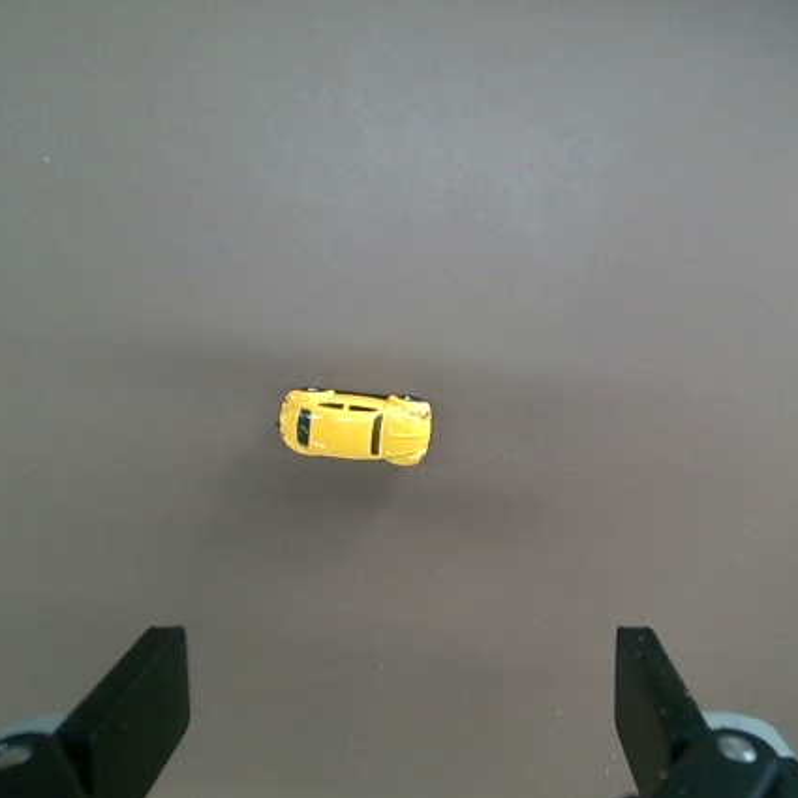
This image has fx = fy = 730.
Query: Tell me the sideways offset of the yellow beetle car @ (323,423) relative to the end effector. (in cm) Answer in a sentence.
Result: To line the gripper up with the yellow beetle car @ (323,423), it needs to move 7.4cm to the left.
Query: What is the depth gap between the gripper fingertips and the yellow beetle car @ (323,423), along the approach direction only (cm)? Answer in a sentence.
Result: The approach depth from the fingertips to the yellow beetle car @ (323,423) is about 32.7cm.
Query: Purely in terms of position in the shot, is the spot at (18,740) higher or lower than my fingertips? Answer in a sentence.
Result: The spot at (18,740) is lower in the shot.
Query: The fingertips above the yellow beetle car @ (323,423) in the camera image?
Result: No.
